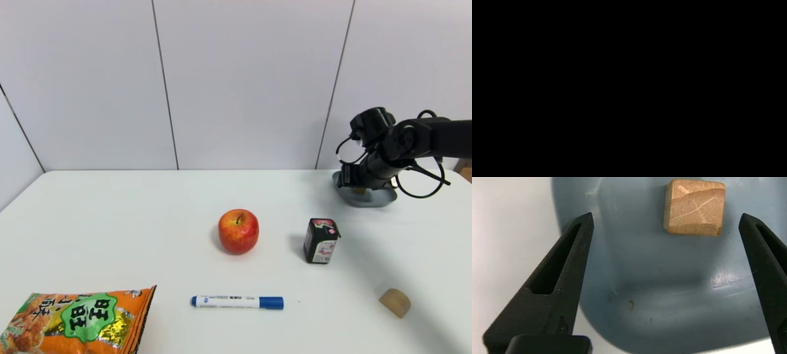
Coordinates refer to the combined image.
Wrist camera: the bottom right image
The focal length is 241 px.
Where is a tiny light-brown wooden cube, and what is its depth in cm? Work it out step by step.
Position in the image: (695, 207)
Edge pixels: (692, 234), (696, 180)
Apparent size = √((696 - 692)² + (234 - 180)²) = 54 px
Real size ≈ 2.6 cm
Distance from the camera = focal length · real size / apparent size = 241 · 2.6 / 54 = 11.6 cm
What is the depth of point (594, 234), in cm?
13.9
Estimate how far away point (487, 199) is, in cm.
14.1
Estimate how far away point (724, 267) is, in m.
0.145
